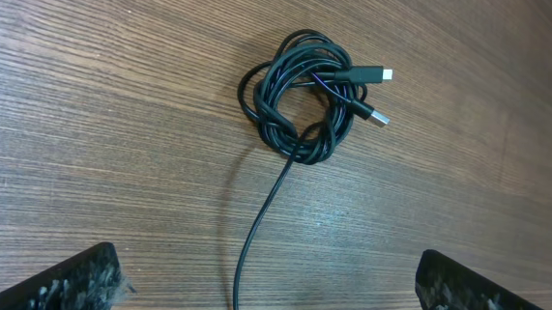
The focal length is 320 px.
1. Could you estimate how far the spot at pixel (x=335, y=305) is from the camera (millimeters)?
259 mm.
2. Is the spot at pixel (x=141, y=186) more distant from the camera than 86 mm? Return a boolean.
True
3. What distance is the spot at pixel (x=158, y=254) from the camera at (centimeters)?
19.2 cm.
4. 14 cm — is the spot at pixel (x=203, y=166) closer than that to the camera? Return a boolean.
False
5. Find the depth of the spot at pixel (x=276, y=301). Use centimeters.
23.2 cm.
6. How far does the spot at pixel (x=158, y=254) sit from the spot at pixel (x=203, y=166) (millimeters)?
61 mm.
